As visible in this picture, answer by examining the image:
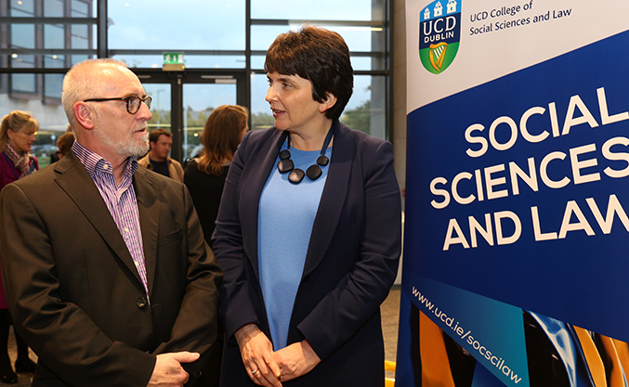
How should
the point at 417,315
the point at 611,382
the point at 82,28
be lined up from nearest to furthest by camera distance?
the point at 611,382
the point at 417,315
the point at 82,28

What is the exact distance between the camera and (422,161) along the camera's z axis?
192 centimetres

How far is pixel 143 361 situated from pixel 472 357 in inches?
40.8

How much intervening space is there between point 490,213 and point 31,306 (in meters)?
1.30

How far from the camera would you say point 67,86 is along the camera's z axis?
154 centimetres

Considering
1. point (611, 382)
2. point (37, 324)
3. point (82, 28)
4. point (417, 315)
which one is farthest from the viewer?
point (82, 28)

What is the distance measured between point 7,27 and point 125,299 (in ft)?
23.6

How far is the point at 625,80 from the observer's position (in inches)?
58.9

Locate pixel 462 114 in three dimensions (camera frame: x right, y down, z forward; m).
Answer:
(0.48, -0.26, 1.81)

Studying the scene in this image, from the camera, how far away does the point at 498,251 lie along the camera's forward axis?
1.74 meters

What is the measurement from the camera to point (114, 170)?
1.59m

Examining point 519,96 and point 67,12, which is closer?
point 519,96

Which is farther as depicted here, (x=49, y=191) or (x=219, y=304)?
(x=219, y=304)

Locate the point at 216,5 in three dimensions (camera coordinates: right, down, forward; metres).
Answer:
(-1.29, -2.49, 7.38)

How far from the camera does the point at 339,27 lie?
7.49 metres

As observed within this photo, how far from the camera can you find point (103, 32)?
725 centimetres

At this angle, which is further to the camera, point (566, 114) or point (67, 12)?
point (67, 12)

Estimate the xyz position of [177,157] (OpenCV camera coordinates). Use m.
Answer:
(-1.81, -0.48, 7.41)

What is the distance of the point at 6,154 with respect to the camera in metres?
3.53

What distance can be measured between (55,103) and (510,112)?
273 inches

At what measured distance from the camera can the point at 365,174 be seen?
1645 mm

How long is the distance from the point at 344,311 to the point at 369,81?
20.7 feet

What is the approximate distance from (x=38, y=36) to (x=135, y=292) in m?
6.97
